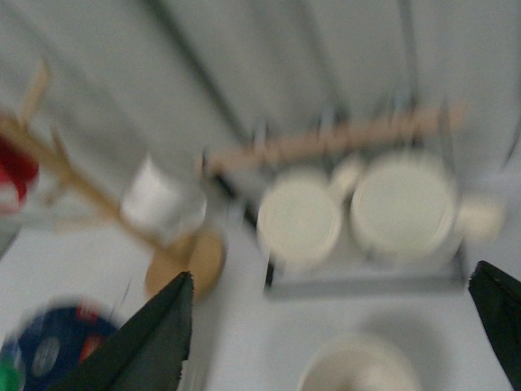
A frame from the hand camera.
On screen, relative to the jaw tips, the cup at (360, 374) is lower.
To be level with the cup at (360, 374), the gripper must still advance 10.8cm.
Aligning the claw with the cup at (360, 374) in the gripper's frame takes 5.3cm right and 21.3cm down.
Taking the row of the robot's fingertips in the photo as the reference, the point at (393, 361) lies below it.
